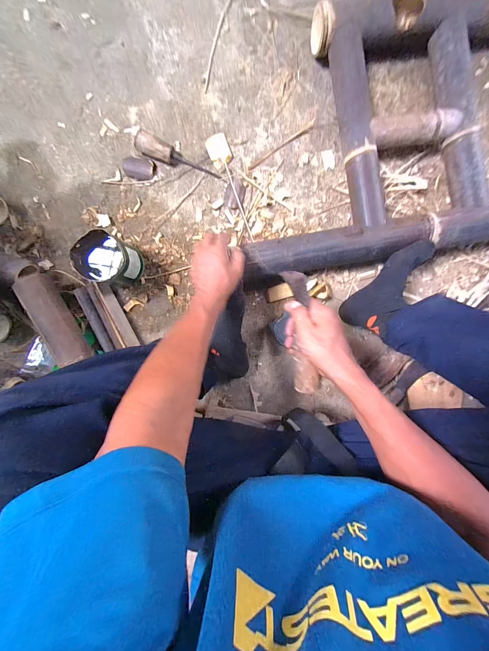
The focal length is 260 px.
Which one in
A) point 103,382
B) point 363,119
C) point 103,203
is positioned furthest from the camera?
point 103,203

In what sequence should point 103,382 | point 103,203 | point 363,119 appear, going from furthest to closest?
point 103,203 → point 363,119 → point 103,382

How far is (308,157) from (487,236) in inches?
17.20

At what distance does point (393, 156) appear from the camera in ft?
2.056

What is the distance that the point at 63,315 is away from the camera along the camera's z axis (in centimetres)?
55.4

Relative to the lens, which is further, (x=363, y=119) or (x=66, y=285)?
(x=66, y=285)

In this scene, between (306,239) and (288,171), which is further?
(288,171)

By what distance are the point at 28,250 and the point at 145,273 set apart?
0.271 metres

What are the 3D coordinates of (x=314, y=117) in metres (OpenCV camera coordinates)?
(0.163, -0.487, 0.612)

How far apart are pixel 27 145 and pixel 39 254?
0.246 m

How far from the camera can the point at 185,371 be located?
313mm

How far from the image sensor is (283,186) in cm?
62.1

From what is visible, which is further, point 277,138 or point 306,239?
point 277,138

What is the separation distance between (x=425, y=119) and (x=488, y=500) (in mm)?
688

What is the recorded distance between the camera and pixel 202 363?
0.363 meters

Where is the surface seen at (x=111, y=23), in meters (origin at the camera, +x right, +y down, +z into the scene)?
(-0.297, -0.677, 0.588)

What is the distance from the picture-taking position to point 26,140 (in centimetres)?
59.7

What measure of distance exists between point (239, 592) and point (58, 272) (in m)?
0.686

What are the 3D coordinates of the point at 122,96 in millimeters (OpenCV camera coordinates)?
(-281, -526, 600)

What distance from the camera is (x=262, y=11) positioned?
592 millimetres

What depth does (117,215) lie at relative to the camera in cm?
61.3

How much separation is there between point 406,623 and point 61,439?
30.8 centimetres

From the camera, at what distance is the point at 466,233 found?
0.567 metres
